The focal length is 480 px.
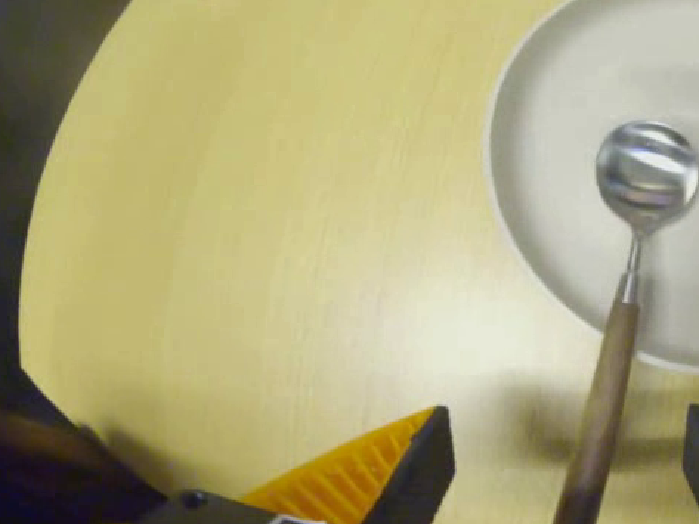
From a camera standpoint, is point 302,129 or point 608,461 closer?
point 608,461

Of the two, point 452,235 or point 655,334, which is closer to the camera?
point 655,334

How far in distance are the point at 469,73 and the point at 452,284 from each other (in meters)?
0.12

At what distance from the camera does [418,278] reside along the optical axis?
222 millimetres

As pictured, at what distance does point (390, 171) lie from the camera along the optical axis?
238mm

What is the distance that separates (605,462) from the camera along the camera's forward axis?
120 millimetres

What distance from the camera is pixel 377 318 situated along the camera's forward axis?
0.750ft

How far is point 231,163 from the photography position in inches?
11.61

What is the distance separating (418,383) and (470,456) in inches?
1.77

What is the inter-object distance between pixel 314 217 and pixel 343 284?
0.04 meters

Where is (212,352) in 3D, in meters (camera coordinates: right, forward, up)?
(-0.086, 0.277, -0.058)

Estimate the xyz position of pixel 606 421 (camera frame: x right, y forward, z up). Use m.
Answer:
(0.073, 0.125, -0.058)

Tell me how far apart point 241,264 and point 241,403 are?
0.09 m

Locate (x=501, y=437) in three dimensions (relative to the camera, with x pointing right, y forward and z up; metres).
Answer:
(0.060, 0.194, -0.089)

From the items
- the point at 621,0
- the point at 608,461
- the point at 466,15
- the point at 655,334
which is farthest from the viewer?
the point at 466,15

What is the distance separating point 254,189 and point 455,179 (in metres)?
0.12

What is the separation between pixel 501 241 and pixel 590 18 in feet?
0.44

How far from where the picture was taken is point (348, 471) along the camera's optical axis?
0.385 feet

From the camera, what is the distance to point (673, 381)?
0.527 feet

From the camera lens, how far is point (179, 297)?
29.6 centimetres

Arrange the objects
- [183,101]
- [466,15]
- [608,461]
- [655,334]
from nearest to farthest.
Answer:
1. [608,461]
2. [655,334]
3. [466,15]
4. [183,101]

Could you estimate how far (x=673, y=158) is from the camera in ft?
0.54

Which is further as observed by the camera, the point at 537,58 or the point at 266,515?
the point at 537,58
